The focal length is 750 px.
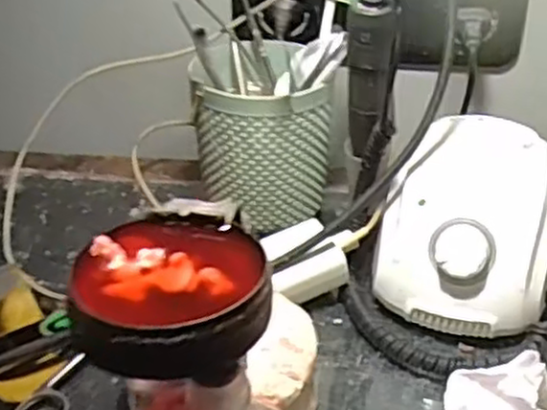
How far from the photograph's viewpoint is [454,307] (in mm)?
427

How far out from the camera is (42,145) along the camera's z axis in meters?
0.628

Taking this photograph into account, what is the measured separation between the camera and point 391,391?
40.9 centimetres

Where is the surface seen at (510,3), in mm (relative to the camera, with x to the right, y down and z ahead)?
(174, -148, 547)

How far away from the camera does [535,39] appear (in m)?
0.664

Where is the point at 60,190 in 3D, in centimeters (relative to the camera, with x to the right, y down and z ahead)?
(-16.3, -1.1, 58.4)

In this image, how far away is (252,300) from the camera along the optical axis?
26.2 cm

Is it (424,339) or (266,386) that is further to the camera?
(424,339)

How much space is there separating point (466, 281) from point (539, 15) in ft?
1.116

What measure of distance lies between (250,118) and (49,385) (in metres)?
0.196

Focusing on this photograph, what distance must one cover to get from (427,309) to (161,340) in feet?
0.736

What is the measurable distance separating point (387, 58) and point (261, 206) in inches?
5.60

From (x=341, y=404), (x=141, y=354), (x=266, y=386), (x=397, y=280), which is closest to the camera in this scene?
(x=141, y=354)

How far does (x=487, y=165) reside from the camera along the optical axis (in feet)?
1.510

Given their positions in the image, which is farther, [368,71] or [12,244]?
[12,244]

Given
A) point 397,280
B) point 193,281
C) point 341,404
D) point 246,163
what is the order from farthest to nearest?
point 246,163 → point 397,280 → point 341,404 → point 193,281

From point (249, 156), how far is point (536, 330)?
207mm

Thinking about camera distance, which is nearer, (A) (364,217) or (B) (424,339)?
(B) (424,339)

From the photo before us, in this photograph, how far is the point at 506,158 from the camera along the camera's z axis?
463 millimetres

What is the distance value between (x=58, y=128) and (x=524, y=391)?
1.423ft

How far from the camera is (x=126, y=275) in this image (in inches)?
11.05

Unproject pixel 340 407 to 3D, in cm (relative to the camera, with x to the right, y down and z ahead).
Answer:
(3.6, 10.8, 40.0)

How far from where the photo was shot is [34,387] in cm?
40.9
